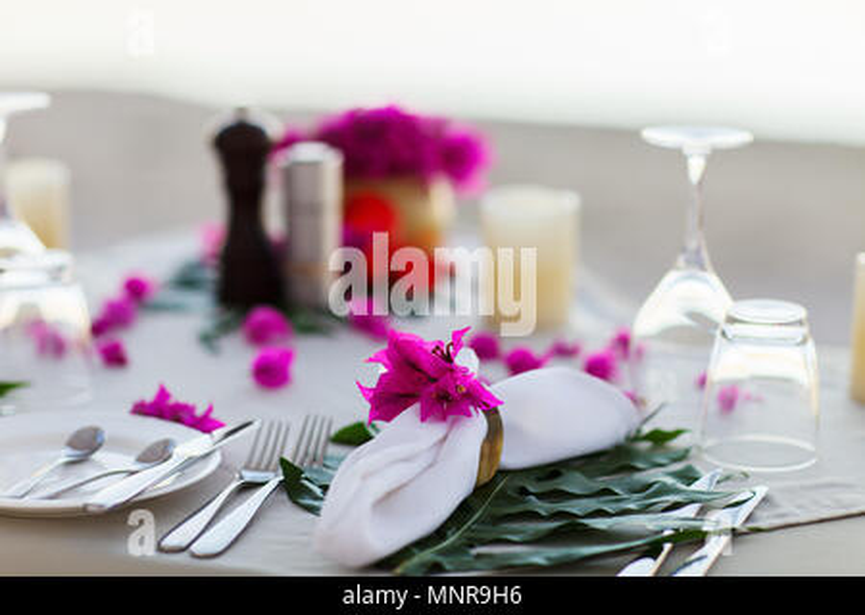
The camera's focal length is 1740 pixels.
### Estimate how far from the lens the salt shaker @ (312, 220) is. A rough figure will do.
approx. 149cm

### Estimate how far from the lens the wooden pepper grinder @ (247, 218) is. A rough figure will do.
approx. 151cm

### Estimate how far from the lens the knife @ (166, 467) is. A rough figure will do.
approx. 103cm

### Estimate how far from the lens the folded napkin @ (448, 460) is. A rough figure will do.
approx. 99cm

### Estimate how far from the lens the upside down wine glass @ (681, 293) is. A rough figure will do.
approx. 118cm

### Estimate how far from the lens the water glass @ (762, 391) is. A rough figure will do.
approx. 114cm

